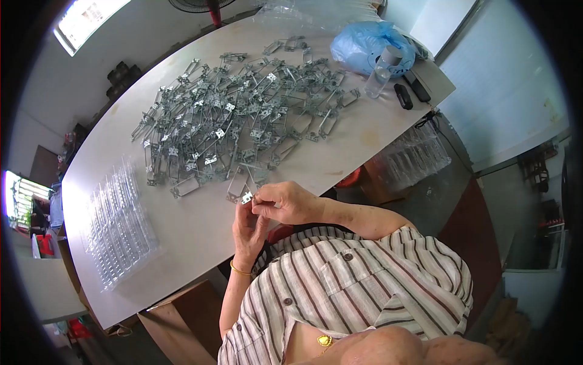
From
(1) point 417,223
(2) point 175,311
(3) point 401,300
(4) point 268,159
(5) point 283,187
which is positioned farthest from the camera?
(1) point 417,223

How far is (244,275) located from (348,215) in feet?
0.862

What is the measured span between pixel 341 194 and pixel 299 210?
119.7 cm

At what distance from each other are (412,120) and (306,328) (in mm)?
675

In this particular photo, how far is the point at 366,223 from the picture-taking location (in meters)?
0.366

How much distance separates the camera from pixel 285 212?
1.122 ft

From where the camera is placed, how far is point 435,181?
1222mm

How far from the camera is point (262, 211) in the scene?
354 millimetres

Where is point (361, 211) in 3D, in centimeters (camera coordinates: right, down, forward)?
(14.5, 5.1, 37.1)

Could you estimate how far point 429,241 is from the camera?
25.7cm

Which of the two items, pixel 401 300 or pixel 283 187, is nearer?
pixel 401 300

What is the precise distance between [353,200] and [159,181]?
4.615ft

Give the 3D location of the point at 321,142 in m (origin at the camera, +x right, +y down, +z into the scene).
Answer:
(0.078, -0.122, 0.490)

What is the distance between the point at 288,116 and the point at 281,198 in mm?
280

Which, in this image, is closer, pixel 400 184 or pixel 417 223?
pixel 400 184

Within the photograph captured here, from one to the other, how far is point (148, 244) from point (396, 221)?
639mm

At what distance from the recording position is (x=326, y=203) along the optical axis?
0.366 meters

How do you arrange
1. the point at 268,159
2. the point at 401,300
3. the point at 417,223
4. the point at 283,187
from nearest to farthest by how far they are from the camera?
the point at 401,300 → the point at 283,187 → the point at 268,159 → the point at 417,223

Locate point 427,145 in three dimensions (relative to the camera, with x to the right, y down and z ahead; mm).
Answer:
(700, -216, 761)

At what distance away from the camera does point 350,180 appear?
1015mm

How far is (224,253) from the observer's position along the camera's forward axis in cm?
42.9

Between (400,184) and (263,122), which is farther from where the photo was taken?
(400,184)

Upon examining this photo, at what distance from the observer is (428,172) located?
0.696 meters
